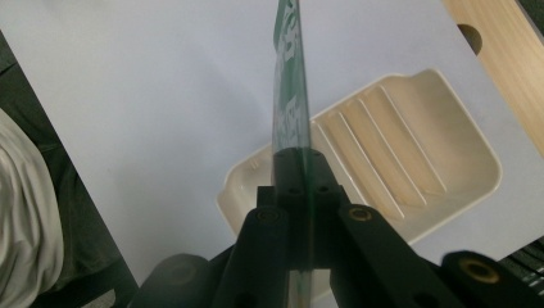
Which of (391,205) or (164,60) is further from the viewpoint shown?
(164,60)

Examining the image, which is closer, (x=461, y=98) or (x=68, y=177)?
(x=461, y=98)

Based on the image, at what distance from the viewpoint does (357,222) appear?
7.1 cm

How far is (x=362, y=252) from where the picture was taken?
60mm

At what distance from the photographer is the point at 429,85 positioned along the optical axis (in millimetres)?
265

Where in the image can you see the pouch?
(290, 90)

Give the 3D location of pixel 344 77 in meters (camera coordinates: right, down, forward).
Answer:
(0.089, -0.093, 0.339)

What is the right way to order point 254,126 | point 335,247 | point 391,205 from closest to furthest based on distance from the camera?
point 335,247 < point 391,205 < point 254,126

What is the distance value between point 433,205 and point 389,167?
0.188 feet

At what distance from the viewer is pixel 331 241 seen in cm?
8.1

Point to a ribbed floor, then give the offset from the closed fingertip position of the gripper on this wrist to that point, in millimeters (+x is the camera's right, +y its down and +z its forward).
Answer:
(411, 148), offset (141, -12, 187)

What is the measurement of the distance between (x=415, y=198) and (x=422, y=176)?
2.5cm

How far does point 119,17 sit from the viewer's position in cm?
35.3

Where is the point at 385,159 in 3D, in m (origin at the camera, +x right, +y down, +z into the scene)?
(0.126, 0.007, 0.308)

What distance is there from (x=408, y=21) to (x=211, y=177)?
308 millimetres

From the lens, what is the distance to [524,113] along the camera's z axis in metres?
0.355

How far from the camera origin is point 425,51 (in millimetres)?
335

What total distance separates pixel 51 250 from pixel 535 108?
2.427ft

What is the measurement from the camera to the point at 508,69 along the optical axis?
356 mm
